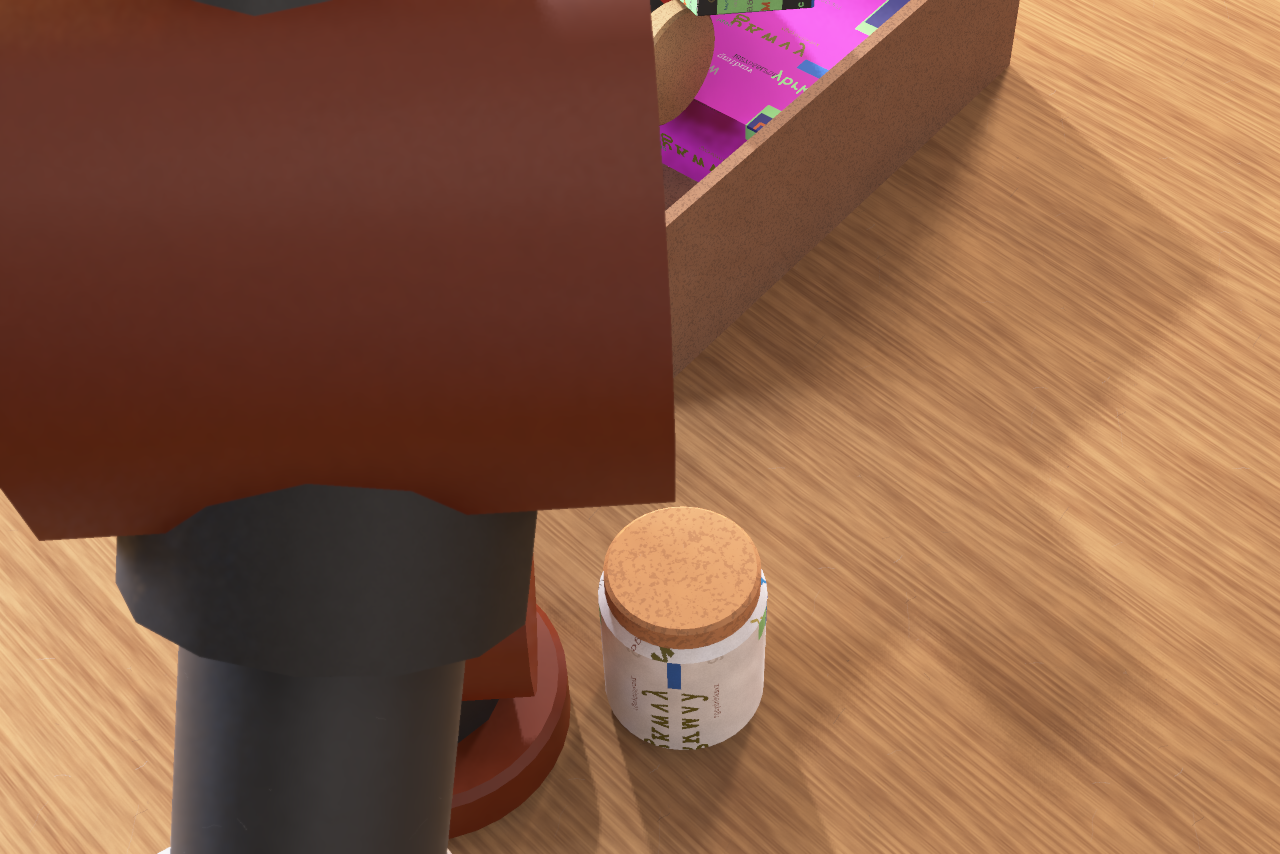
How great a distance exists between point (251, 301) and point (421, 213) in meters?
0.031

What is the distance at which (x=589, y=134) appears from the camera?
295mm

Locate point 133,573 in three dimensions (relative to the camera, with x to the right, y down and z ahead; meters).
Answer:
(-0.094, 0.027, 0.342)

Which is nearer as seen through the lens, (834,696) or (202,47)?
(202,47)

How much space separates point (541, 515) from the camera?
3.209 feet

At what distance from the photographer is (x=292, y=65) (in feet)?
0.980

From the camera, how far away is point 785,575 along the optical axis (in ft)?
3.112

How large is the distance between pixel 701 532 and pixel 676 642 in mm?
56

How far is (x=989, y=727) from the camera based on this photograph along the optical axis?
34.93 inches

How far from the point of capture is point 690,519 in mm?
847

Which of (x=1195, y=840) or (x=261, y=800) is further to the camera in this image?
(x=1195, y=840)

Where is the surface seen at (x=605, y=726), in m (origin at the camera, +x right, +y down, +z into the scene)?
(-0.017, 0.146, 0.894)

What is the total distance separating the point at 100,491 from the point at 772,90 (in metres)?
0.820

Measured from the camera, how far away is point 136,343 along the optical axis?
296mm

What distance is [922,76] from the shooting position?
1.106 m

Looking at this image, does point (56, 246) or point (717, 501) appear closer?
point (56, 246)

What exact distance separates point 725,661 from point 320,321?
0.552 m
